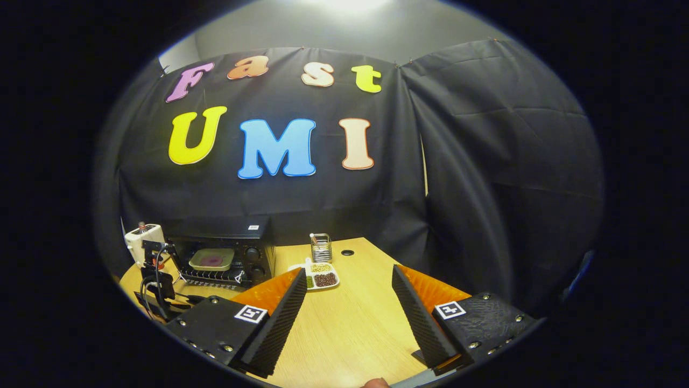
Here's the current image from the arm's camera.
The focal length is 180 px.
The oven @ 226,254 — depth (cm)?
40.3 centimeters
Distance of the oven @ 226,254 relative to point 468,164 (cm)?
98.7 centimeters
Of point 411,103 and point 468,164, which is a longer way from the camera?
Point 411,103
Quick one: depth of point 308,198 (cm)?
68.6 centimeters
